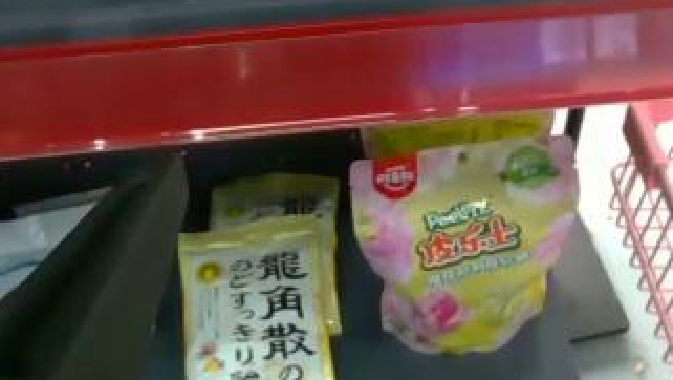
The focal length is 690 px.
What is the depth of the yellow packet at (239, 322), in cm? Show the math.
Actual size ~ 12.1 cm
Endpoints: (184, 329), (320, 313)
Size in pixels = sqrt((320 - 184)**2 + (329 - 313)**2) = 137 px
Distance from the camera = focal length * actual size / size in pixels = 690 * 12.1 / 137 = 60.9 cm
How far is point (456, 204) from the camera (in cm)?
51.9
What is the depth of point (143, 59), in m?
0.24
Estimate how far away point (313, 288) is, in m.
0.64
